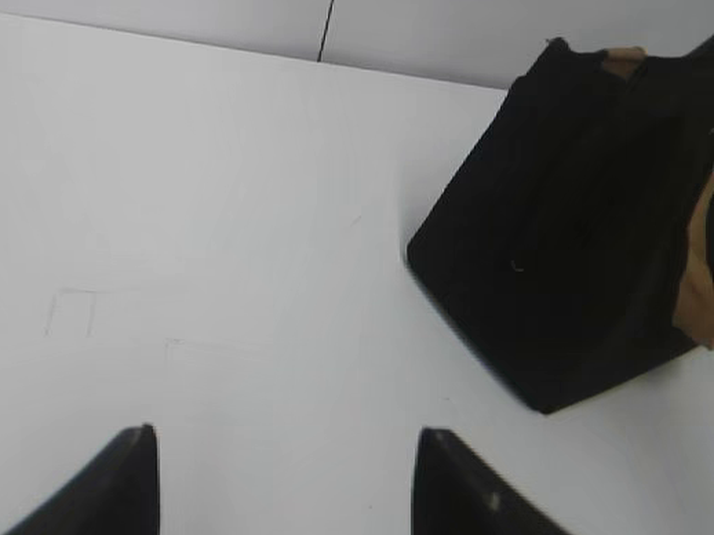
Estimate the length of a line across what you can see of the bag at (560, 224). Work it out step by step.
True span ≈ 21.7 cm
Opposite edges: (560, 39), (560, 407)
Apparent span = 407 - 39 = 368 px
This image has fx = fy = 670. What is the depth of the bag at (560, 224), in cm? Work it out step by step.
Distance from the camera = focal length × true span / apparent span = 670 × 21.7 / 368 = 39.5 cm
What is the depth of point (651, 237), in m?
0.352
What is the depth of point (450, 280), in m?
0.477
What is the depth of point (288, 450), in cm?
39.7
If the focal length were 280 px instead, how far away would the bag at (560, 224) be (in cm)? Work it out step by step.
Distance from the camera = focal length × true span / apparent span = 280 × 21.7 / 368 = 16.5 cm
